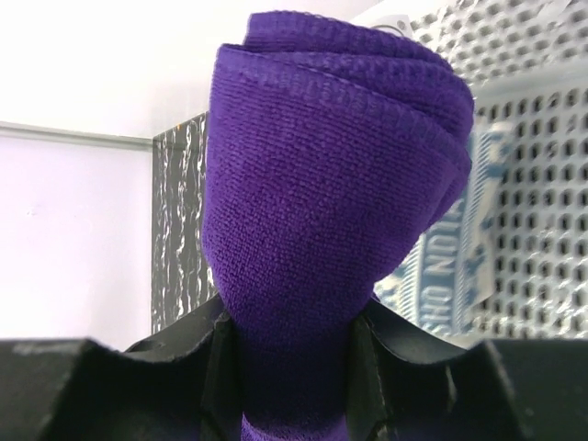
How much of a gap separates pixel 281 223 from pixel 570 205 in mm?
229

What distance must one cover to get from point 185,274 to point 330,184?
2.490ft

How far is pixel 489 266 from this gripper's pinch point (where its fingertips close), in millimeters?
176

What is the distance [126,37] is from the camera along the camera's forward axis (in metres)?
0.400

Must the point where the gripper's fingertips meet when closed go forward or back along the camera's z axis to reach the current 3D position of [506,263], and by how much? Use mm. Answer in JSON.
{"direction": "forward", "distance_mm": 105}

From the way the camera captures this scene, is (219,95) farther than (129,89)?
No

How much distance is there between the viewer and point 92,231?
37.15 inches

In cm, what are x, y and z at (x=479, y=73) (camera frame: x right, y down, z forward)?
(12.7, -10.6, 25.0)

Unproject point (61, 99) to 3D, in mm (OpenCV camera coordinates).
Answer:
(-428, -226, 644)

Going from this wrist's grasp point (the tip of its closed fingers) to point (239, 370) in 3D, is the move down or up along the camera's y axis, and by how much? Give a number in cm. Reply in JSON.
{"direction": "down", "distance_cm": 2.1}

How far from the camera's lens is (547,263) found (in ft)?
0.777

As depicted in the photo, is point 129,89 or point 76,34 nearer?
point 76,34

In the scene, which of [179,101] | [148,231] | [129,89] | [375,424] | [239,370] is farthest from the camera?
[148,231]

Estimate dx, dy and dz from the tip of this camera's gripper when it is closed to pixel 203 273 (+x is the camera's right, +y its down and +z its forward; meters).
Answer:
(-0.183, 0.076, 0.555)

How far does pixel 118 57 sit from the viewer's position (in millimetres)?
456

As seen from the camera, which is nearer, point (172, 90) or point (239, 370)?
point (239, 370)

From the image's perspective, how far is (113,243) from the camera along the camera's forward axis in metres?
0.976

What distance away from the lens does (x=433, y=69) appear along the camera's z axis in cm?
7.9

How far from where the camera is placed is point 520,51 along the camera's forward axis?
0.227 m

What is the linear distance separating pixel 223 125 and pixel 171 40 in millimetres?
397

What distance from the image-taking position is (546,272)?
0.238m

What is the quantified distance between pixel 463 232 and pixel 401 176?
186 millimetres

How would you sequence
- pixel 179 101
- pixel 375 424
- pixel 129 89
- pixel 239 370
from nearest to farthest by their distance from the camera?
pixel 375 424
pixel 239 370
pixel 129 89
pixel 179 101

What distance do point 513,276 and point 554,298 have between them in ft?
0.090

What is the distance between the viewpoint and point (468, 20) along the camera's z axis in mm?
217

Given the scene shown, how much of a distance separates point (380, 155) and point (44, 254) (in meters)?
1.038

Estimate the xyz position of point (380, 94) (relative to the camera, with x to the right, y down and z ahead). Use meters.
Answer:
(0.018, -0.028, 0.076)
